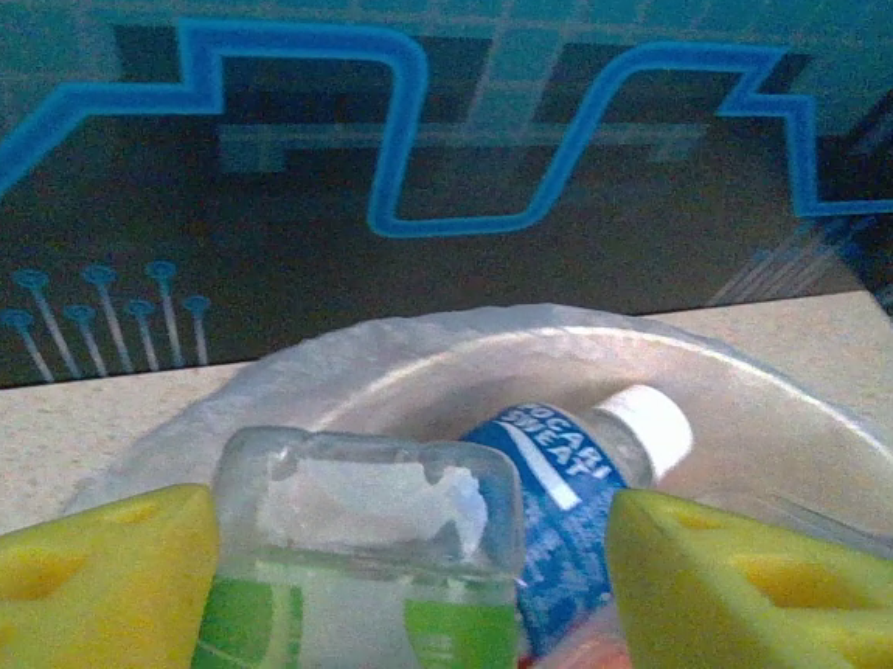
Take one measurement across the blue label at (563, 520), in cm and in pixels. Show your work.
True size ≈ 6.0 cm
Edge pixels: (526, 404), (592, 611)
Size in pixels = √((592 - 526)² + (611 - 404)²) = 217 px
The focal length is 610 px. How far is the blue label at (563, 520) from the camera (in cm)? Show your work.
Depth = focal length · true size / size in pixels = 610 · 6.0 / 217 = 16.9 cm
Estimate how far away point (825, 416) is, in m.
0.196
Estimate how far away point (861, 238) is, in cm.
58.1
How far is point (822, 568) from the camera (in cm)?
6.7
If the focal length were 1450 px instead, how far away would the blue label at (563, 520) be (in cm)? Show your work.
Depth = focal length · true size / size in pixels = 1450 · 6.0 / 217 = 40.1 cm
